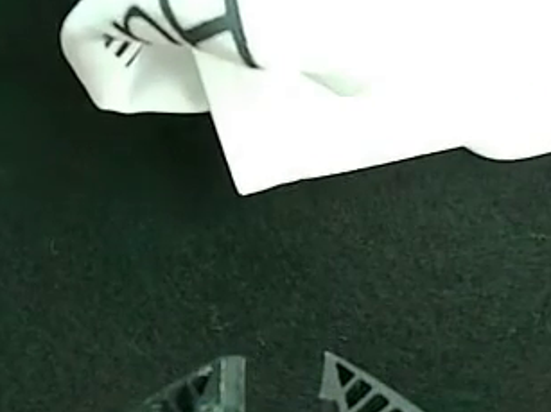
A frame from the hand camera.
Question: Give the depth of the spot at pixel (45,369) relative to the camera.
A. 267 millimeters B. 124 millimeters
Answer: A. 267 millimeters

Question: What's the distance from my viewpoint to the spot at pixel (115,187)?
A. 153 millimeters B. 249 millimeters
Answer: B. 249 millimeters

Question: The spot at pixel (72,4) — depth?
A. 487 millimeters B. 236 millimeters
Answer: B. 236 millimeters

